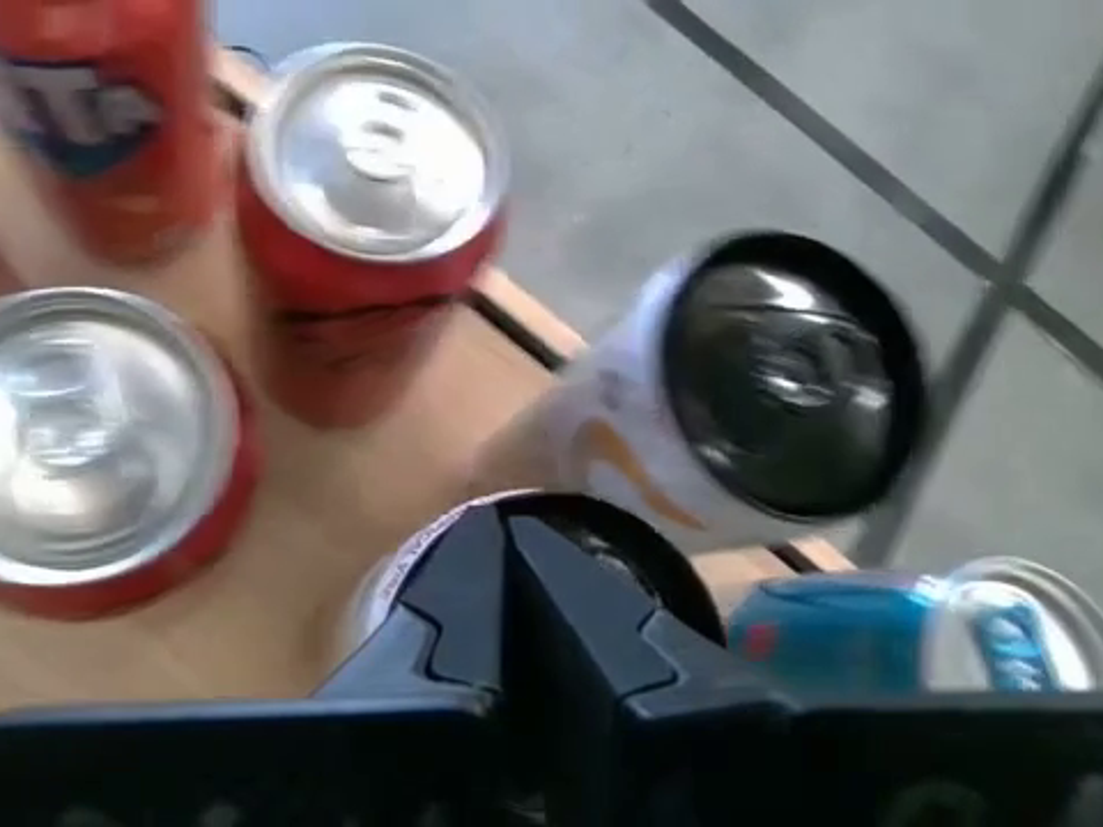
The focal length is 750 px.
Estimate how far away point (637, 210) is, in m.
1.431
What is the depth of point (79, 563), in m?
0.127
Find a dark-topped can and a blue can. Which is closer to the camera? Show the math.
Dark-topped can: pixel (734, 416), depth ≈ 12.7 cm
Blue can: pixel (993, 628), depth ≈ 15.2 cm
Compare the depths: 12.7 < 15.2
Closer: dark-topped can
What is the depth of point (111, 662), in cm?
23.9
